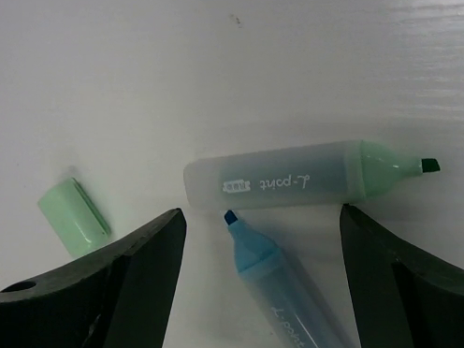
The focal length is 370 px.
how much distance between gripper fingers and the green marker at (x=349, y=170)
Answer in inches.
About 1.5 inches from the green marker at (x=349, y=170).

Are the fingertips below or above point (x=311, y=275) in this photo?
In the photo, the fingertips are above point (x=311, y=275).

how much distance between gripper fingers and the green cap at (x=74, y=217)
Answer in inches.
About 4.4 inches from the green cap at (x=74, y=217).

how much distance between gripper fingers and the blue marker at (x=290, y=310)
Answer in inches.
About 1.8 inches from the blue marker at (x=290, y=310).

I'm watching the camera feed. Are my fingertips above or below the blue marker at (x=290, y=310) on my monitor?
In the photo, the fingertips are above the blue marker at (x=290, y=310).

